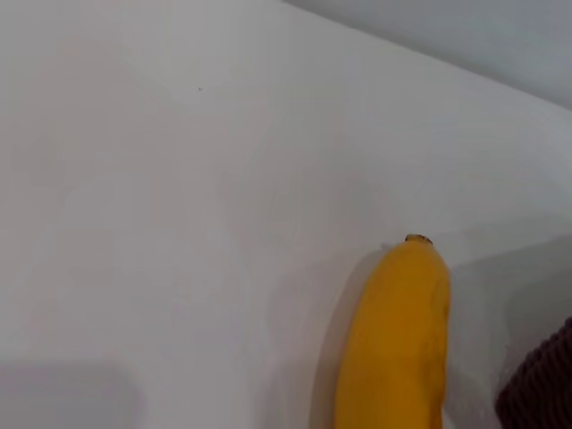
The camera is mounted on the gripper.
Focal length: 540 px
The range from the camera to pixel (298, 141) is 32.0cm.
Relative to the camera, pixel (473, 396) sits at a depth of 27.4cm.
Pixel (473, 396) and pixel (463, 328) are 3.8cm apart.
